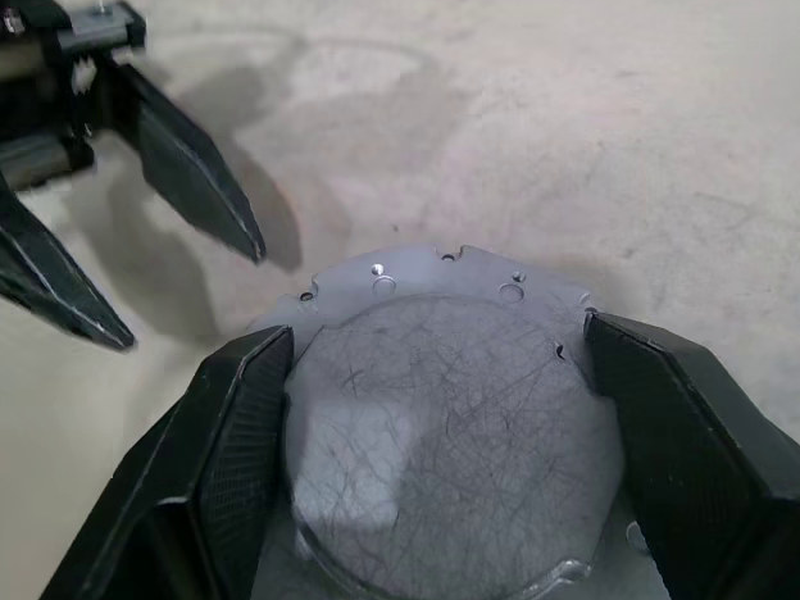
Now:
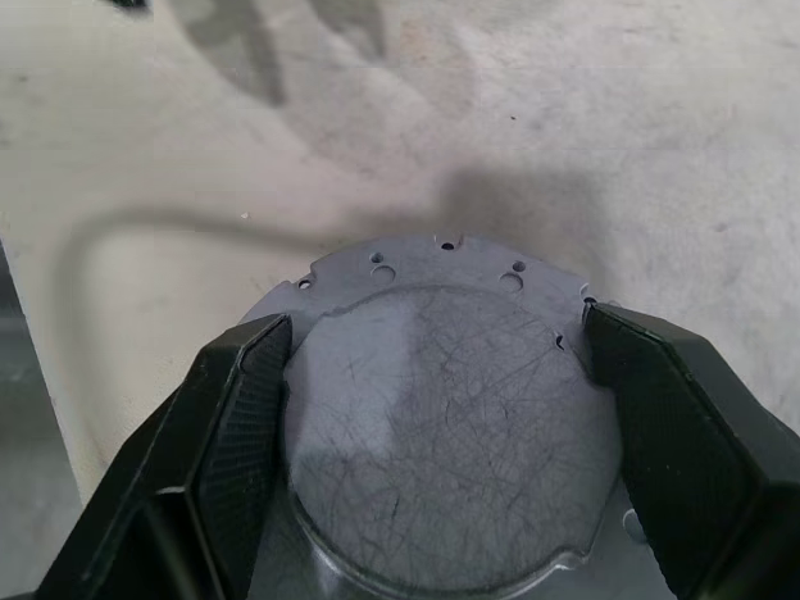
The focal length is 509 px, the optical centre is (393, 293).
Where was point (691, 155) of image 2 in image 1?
[579, 197]
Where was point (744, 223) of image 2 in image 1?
[654, 240]
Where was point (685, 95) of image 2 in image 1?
[553, 148]
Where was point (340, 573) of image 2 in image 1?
moved
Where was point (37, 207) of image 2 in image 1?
out of view
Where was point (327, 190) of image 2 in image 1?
hidden
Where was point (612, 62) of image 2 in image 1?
[476, 144]
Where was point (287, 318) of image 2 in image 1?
on the gripper
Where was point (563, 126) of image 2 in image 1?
[450, 215]
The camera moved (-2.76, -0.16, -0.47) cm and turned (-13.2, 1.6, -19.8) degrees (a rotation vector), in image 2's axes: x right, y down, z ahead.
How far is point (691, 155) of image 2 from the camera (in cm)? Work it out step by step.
Match in image 1: (579, 197)
Lens distortion: small
Without the rotation = (579, 197) rotated by (13.2, -1.6, 19.8) degrees = (616, 144)
Parallax in x = 616 - 691 = -75 px
Pixels from centre = 616 - 393 = 223 px
Depth = (focal length · move right - pixels from centre · move ahead) / parallax = (509 · (-2.76) - 223 · (-0.47)) / (-75) = (-1404.84 - (-104.81)) / (-75) = -1300.03 / (-75) = 17.3 cm
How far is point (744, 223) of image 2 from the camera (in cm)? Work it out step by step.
Match in image 1: (654, 240)
Lens distortion: small
Without the rotation = (654, 240) rotated by (13.2, -1.6, 19.8) degrees = (667, 214)
Parallax in x = 667 - 744 = -77 px
Pixels from centre = 667 - 393 = 274 px
Depth = (focal length · move right - pixels from centre · move ahead) / parallax = (509 · (-2.76) - 274 · (-0.47)) / (-77) = (-1404.84 - (-128.78)) / (-77) = -1276.06 / (-77) = 16.6 cm
